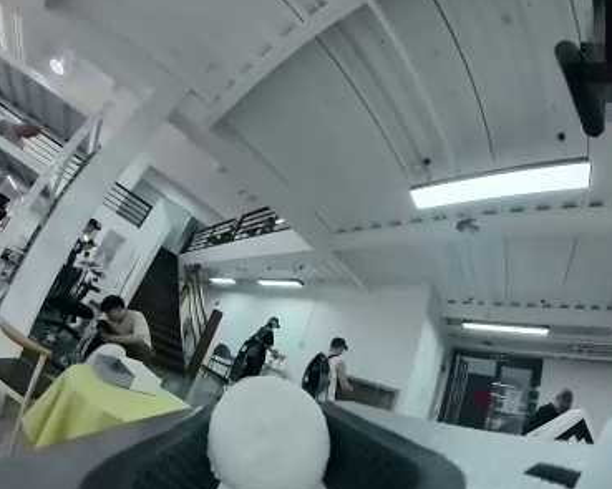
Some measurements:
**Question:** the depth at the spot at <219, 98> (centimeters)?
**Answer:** Depth: 206.3 cm.

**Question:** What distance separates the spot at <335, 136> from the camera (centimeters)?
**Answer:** 210.7 cm, roughly.

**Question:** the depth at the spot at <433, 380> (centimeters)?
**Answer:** 361.5 cm.

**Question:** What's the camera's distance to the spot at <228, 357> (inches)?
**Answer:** Around 176.1 in.

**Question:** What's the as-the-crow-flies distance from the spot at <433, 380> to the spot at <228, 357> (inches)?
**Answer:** About 149.7 in apart.

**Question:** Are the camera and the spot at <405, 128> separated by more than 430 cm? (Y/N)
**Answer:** N.

